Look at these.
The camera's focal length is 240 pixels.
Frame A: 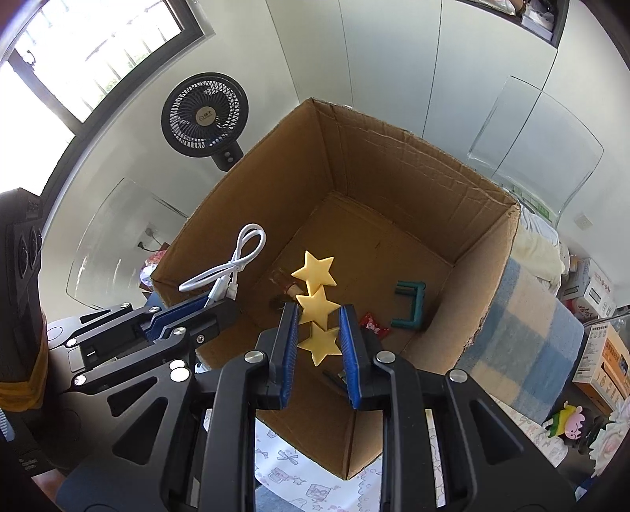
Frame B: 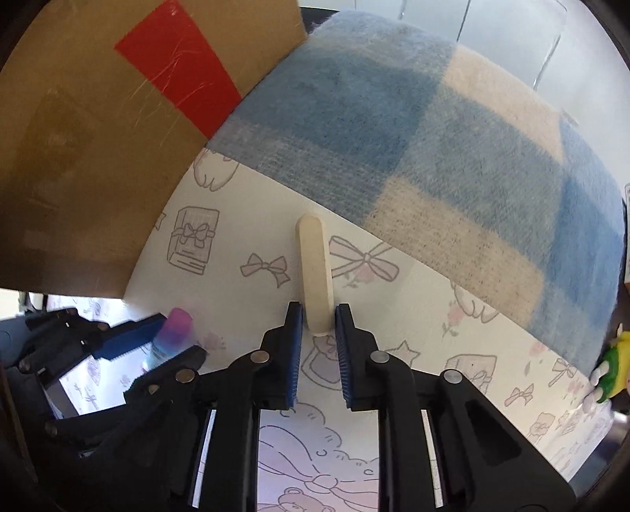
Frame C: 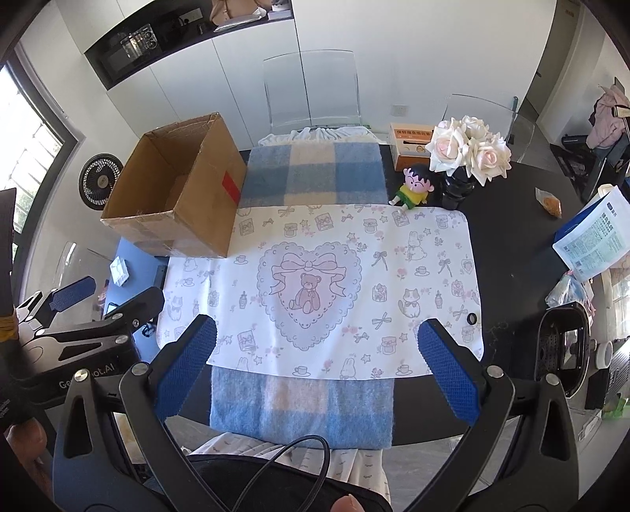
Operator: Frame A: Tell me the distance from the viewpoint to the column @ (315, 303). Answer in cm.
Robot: 12.1 cm
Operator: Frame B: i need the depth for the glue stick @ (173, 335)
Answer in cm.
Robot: 12.5 cm
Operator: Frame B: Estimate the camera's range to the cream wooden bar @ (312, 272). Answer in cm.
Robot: 12.5 cm
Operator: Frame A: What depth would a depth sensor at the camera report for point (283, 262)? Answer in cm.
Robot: 42.0 cm
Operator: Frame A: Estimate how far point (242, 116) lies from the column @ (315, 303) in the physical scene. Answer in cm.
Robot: 59.6 cm
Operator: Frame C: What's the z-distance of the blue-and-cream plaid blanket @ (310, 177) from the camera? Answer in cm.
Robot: 63.3 cm
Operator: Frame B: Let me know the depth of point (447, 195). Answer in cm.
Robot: 12.6 cm
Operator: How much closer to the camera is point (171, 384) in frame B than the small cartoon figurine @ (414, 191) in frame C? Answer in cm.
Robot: 47.2 cm
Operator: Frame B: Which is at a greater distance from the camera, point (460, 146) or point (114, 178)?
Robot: point (460, 146)
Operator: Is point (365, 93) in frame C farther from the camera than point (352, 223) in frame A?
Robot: yes
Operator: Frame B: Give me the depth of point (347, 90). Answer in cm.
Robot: 14.5 cm
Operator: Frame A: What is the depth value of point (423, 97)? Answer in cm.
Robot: 86.4 cm
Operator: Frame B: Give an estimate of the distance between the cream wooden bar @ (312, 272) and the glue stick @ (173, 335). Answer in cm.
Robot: 9.6 cm
